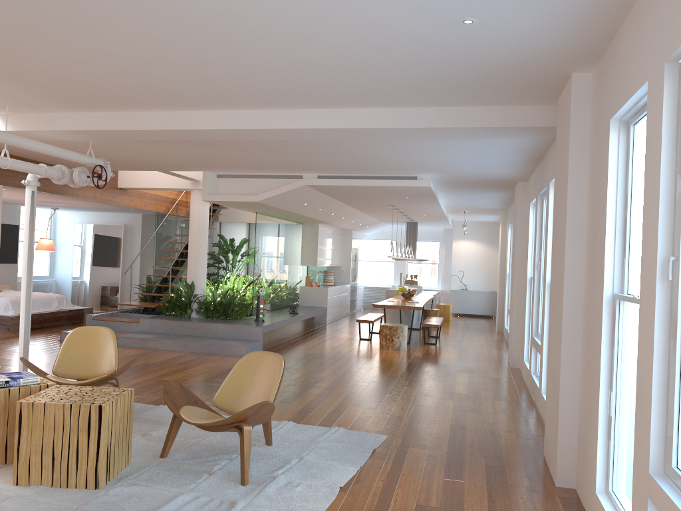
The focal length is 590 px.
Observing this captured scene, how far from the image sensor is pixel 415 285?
1525 centimetres

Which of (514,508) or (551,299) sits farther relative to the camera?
(551,299)

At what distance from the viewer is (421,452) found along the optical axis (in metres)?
4.57

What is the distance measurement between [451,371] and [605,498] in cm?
481

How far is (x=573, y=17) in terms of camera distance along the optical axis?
3.11 metres

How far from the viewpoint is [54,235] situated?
47.3 feet

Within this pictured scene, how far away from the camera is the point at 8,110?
19.0ft

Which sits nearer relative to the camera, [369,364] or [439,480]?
[439,480]

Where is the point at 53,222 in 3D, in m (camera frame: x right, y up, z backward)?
(-6.99, 0.80, -14.36)

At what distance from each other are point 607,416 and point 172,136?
460 centimetres

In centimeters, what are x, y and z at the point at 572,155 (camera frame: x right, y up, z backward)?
(157, 68, -399)

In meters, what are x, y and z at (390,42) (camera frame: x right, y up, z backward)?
(0.31, 1.29, -3.58)

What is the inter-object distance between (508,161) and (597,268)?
3.63 m

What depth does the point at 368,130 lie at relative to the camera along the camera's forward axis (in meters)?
5.23

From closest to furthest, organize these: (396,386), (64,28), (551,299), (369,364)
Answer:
1. (64,28)
2. (551,299)
3. (396,386)
4. (369,364)

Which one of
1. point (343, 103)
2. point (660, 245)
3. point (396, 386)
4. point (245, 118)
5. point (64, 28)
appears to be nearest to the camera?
point (660, 245)

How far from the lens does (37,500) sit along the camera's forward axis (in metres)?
3.39

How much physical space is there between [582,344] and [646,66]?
1904mm

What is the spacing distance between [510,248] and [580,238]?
7.98m

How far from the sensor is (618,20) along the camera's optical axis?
123 inches

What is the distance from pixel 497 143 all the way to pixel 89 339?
14.4 feet

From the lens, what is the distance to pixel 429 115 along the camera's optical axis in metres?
5.03

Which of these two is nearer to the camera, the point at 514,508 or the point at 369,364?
the point at 514,508
